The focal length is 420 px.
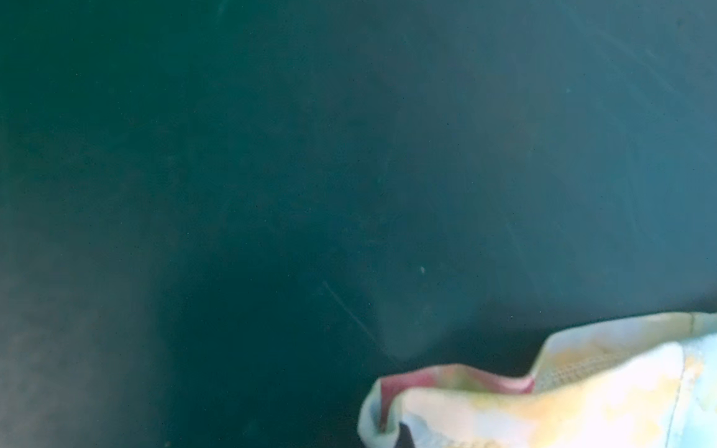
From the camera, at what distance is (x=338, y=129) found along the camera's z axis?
3.46 inches

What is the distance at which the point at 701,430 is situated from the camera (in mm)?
144

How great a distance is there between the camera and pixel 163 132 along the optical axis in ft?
0.256

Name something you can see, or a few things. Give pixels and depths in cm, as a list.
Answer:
- skirt (695,427): 14.3 cm

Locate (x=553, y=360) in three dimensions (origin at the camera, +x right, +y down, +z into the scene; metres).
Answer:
(0.055, 0.036, 0.117)

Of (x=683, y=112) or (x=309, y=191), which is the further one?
(x=683, y=112)

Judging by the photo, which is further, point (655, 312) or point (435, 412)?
point (655, 312)

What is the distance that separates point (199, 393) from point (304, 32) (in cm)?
7.1

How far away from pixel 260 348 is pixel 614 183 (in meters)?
0.104

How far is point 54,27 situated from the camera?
2.76 inches

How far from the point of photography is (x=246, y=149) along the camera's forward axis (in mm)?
83

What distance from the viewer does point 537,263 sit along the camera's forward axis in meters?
0.111

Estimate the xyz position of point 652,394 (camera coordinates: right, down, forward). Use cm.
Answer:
(9.6, 5.1, 13.3)

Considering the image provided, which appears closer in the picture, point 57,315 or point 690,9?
point 57,315

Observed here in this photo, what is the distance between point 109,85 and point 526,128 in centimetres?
9.1

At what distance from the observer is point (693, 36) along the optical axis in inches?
4.53

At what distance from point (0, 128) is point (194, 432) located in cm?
6.3

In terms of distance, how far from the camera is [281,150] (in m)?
0.085
